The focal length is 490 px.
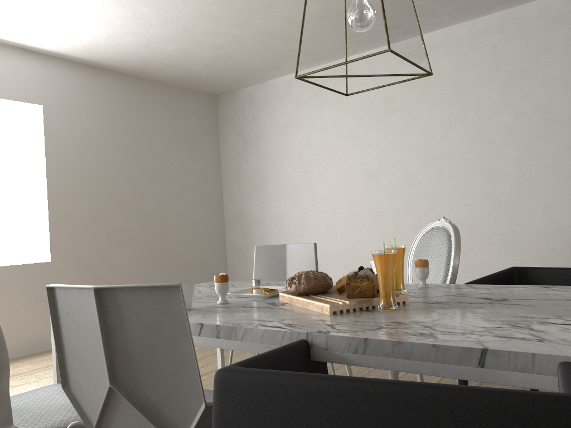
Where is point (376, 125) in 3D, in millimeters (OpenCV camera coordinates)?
(810, -790, 4420)

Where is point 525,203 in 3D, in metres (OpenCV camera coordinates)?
(1.79, -0.08, 3.70)

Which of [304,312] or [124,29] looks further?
[124,29]

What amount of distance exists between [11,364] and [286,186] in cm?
282

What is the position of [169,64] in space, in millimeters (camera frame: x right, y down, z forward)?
(-1049, -1351, 4460)

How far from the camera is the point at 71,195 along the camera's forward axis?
162 inches

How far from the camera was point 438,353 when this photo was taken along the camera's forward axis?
37.7 inches

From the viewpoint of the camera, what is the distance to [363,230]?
14.8 ft

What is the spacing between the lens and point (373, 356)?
1.04m

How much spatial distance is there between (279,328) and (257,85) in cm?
436

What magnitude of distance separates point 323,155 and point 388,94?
83 cm

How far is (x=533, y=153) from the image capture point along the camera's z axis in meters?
3.66

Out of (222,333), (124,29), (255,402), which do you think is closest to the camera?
(255,402)

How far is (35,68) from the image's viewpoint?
396cm

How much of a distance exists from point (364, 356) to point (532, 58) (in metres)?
3.40

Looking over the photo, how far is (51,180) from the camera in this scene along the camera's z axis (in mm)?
3999

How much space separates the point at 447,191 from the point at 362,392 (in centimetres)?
356

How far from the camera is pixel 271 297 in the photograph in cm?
177

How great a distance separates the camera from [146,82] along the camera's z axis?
484cm

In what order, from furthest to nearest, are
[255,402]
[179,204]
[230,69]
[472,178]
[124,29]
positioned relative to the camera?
[179,204]
[230,69]
[472,178]
[124,29]
[255,402]

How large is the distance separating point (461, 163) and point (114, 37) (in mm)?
2893

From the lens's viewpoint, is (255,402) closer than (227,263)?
Yes
